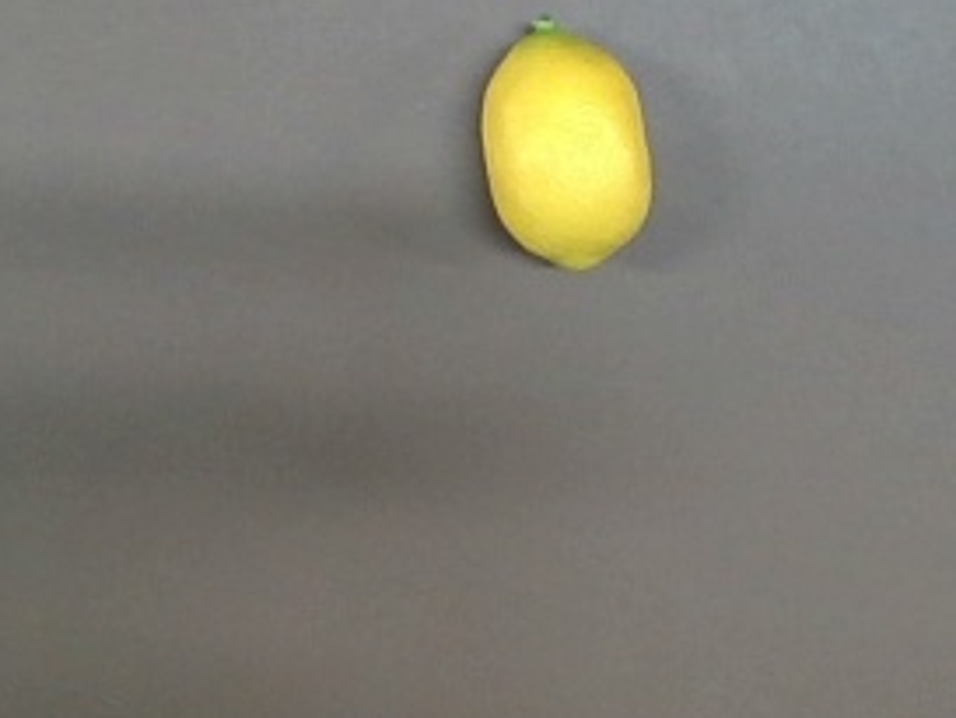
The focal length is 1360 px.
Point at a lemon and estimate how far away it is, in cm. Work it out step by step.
Pixel: (562, 110)
Endpoints: (547, 18), (583, 267)
Span in pixels = √((583 - 547)² + (267 - 18)²) = 252 px
Real span ≈ 9.5 cm
Depth = focal length × real span / span in pixels = 1360 × 9.5 / 252 = 51.3 cm
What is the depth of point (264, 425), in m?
0.552
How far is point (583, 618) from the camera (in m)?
0.562
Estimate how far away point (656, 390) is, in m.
0.548
